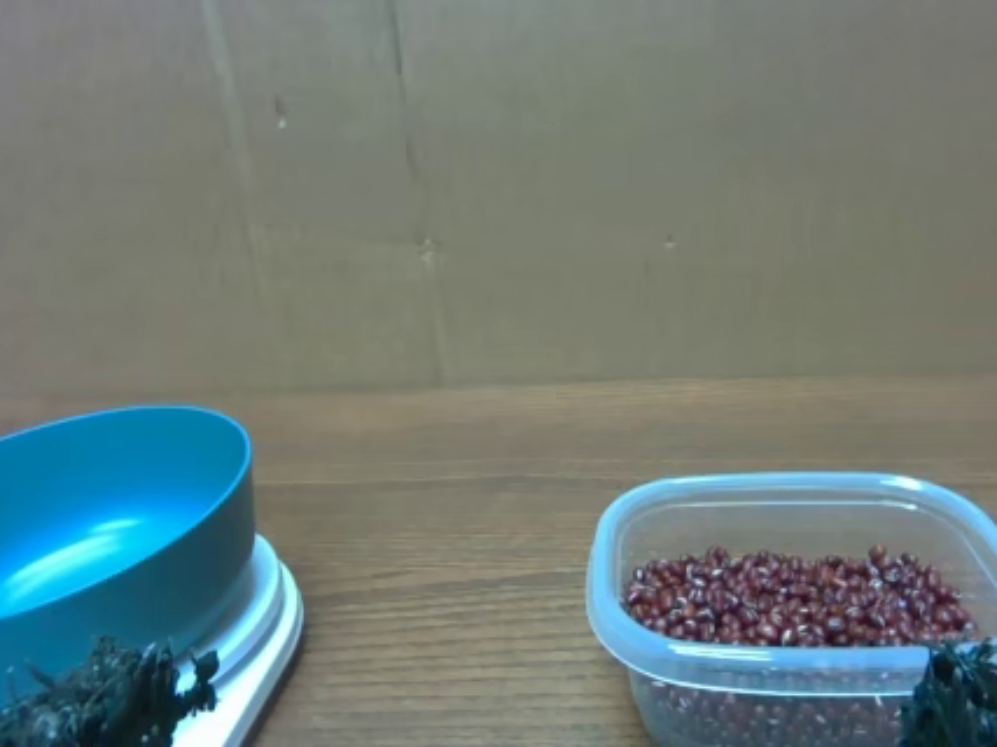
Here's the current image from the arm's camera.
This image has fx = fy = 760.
Where does the white scale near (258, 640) sit laterally compared with the fingertips?
1) 5.1 in left 2) 5.1 in right
Answer: 1) 5.1 in left
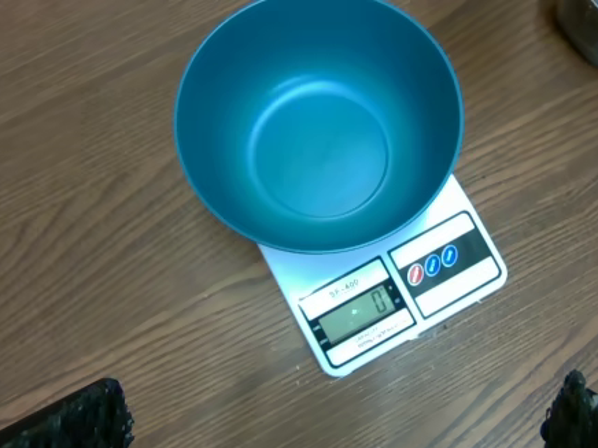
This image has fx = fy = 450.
Where does the white scale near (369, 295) sit laterally compared with the fingertips, in inches?
Answer: 0.7 in right.
